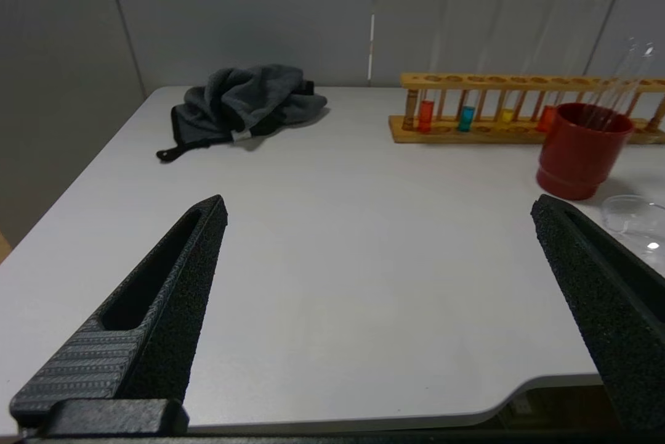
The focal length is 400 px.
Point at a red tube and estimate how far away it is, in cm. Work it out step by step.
Location: (425, 115)
Opposite edges: (423, 132), (428, 99)
Span in pixels = sqrt((428 - 423)**2 + (132 - 99)**2) = 33 px
Real span ~ 4.4 cm
Distance = focal length * real span / span in pixels = 400 * 4.4 / 33 = 53.3 cm
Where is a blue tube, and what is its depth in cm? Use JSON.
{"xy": [466, 117], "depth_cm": 54.6}
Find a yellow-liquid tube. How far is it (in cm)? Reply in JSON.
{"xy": [507, 115], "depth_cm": 56.5}
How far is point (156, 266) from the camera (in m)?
0.090
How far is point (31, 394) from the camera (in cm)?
6.3
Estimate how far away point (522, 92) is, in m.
0.557
